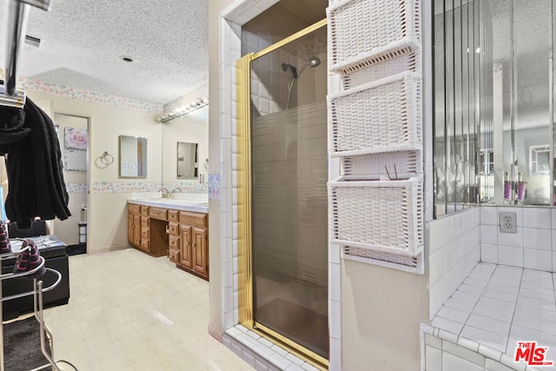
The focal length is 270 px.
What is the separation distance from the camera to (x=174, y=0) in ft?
7.55

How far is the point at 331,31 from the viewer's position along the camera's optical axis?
1186mm

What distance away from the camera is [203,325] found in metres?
2.19

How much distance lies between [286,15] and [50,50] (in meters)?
2.80

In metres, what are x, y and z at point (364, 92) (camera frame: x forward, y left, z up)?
(1.08, -0.34, 0.37)

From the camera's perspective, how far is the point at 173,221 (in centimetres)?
368

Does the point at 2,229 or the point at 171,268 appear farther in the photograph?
the point at 171,268

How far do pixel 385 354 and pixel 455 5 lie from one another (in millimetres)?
1584

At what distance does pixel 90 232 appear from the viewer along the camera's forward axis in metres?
4.41

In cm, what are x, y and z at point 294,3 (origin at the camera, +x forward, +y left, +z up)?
(209, -13, 139)

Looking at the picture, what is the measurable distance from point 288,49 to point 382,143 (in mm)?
1083

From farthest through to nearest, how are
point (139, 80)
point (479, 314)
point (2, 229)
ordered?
point (139, 80) → point (2, 229) → point (479, 314)

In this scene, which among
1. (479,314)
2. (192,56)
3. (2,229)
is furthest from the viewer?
(192,56)

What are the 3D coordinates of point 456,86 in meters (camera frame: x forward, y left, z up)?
(1.27, -0.83, 0.46)

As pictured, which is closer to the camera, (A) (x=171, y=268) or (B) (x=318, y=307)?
(B) (x=318, y=307)

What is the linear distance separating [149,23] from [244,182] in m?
1.92

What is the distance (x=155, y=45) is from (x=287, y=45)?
6.58ft

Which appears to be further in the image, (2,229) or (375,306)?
(2,229)

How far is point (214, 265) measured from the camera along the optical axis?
6.61 feet

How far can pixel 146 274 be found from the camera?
11.1 feet

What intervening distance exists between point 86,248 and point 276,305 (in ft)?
14.1

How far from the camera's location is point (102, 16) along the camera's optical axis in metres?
2.48

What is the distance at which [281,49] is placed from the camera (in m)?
1.81
